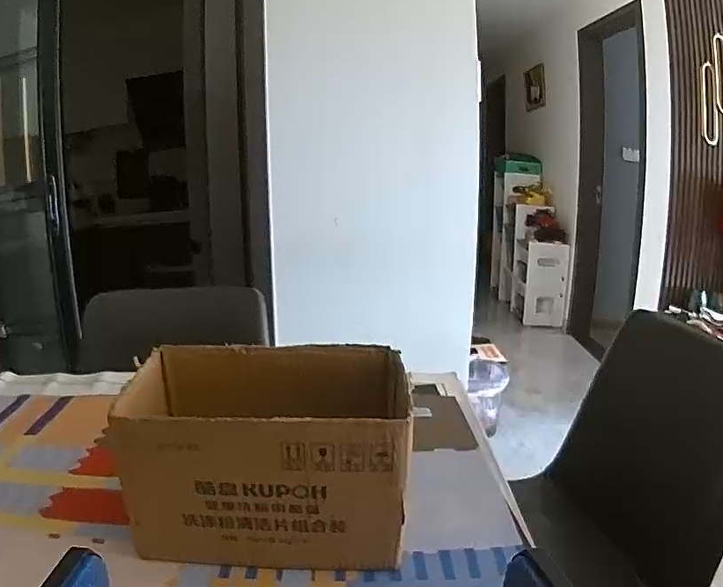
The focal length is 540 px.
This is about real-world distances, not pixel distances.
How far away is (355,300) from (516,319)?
258.9 cm

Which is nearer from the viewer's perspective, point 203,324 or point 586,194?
point 203,324

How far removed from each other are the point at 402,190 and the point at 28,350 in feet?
4.89

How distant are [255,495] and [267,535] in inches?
1.66

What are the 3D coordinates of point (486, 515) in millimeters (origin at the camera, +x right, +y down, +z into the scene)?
(129, 215, 497)

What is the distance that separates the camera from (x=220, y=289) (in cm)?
98.8

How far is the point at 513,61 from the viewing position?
15.156 ft

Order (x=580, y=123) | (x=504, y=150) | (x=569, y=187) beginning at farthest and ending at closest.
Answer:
1. (x=504, y=150)
2. (x=569, y=187)
3. (x=580, y=123)

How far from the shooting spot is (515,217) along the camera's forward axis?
394.9cm

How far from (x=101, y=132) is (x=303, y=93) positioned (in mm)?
950

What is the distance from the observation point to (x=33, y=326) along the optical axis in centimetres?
177.9

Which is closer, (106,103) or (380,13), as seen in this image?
(380,13)

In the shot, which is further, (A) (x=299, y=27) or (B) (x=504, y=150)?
(B) (x=504, y=150)

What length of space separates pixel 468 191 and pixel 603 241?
237.3 cm

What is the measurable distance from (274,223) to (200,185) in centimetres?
41.2

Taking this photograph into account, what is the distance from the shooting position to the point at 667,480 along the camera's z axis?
66.3cm

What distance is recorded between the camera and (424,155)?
1533 mm

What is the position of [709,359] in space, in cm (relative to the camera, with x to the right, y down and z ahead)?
(50.9, 7.0, 67.2)

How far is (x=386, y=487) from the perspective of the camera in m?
0.39

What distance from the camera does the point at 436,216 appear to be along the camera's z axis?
1.57m

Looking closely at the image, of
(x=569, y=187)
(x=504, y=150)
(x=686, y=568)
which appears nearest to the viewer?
(x=686, y=568)

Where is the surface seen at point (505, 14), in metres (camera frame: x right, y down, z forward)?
(1.144, -2.210, 3.741)

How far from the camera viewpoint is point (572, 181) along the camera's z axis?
353.4 cm
